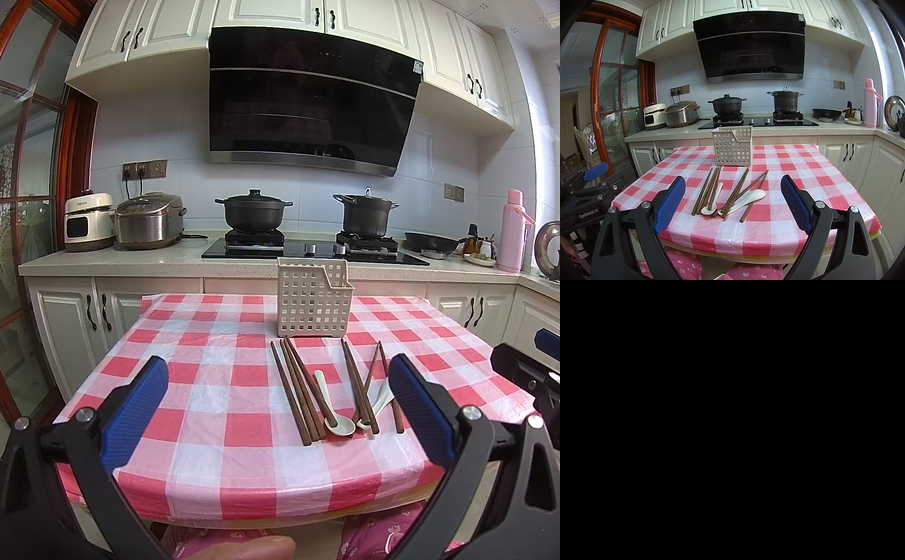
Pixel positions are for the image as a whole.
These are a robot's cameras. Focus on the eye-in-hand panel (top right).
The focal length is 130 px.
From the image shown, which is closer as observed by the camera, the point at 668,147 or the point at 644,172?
the point at 668,147

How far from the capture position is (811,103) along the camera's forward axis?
1.158 metres

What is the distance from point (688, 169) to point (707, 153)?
0.604 feet

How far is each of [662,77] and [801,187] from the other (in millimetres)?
1702

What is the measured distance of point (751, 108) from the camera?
50.33 inches

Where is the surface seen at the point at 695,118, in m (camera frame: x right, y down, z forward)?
(-0.344, -0.219, 1.166)

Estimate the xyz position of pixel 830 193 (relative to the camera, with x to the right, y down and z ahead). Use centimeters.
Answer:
(28.0, 14.9, 28.6)

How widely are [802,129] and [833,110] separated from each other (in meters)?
0.661

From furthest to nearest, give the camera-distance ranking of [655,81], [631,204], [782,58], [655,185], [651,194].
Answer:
[655,81] → [782,58] → [655,185] → [651,194] → [631,204]

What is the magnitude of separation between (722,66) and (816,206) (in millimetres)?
1222

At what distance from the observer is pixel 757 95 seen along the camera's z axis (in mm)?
1233

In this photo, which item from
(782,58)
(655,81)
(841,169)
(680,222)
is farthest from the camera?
(655,81)

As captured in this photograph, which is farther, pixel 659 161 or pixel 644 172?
pixel 644 172

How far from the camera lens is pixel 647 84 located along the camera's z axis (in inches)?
50.86

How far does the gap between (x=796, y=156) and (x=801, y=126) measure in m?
0.291

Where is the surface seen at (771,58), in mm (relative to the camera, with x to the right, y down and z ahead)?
(332, -711, 941)

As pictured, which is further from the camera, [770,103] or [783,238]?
[770,103]

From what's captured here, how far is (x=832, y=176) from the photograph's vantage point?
1.192ft

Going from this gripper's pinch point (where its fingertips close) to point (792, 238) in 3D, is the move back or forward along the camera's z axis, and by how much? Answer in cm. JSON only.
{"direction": "forward", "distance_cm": 6.5}

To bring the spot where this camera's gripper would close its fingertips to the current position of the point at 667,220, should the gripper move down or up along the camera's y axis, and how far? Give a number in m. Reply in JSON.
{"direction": "down", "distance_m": 0.017}

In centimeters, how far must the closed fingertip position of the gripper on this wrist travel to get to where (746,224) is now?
19.2

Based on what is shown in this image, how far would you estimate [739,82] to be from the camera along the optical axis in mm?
1218

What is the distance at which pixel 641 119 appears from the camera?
1.400 metres

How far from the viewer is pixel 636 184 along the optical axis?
16.10 inches

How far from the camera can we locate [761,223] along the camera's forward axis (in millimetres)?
250

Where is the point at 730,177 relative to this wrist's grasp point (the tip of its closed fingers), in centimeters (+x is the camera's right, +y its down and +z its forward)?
(-1.3, 8.8, 32.1)

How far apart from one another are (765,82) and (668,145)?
1034 millimetres
